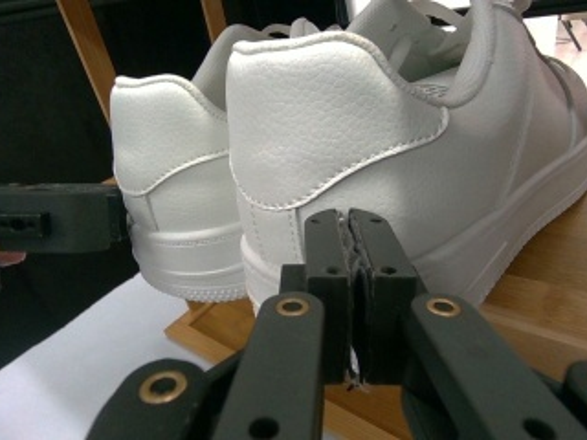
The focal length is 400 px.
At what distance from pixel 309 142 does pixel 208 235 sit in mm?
108

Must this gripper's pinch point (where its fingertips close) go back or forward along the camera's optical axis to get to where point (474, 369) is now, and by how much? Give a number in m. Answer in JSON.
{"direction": "back", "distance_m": 0.058}

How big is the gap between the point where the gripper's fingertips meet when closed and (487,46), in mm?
75

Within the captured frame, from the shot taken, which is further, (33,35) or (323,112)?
(33,35)

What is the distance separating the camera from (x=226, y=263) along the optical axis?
0.20 metres

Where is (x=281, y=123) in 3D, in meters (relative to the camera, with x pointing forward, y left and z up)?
(0.106, 0.003, 0.025)

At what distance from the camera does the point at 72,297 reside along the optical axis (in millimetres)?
1216

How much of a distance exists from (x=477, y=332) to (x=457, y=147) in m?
0.07

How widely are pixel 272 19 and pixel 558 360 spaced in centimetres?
162.9

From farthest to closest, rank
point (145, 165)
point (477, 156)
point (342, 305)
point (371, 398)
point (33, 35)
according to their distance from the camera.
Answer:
1. point (33, 35)
2. point (371, 398)
3. point (145, 165)
4. point (477, 156)
5. point (342, 305)

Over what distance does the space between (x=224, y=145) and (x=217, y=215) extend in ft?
0.11

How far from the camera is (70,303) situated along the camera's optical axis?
47.75 inches

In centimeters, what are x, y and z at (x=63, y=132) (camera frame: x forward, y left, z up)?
(112.5, 63.7, 24.2)

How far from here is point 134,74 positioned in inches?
48.99

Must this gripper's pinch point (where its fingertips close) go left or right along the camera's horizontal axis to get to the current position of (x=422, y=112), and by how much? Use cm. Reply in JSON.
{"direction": "right", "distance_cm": 2.2}

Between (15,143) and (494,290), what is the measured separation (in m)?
1.22

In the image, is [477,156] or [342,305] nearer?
[342,305]

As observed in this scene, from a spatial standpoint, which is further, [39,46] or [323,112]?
[39,46]

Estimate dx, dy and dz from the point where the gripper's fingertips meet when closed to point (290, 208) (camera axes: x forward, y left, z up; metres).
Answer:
(0.004, 0.014, 0.010)

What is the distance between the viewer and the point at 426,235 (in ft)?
0.38

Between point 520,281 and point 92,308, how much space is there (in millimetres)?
517

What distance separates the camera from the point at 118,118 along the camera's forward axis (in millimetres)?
192

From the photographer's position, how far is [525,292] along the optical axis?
0.16m

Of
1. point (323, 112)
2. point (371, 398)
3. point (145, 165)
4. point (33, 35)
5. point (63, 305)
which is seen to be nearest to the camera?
point (323, 112)

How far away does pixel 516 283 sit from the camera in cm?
16.2

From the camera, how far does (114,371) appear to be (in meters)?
0.43

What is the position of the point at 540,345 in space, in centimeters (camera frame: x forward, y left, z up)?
(13.9, -8.9, -4.5)
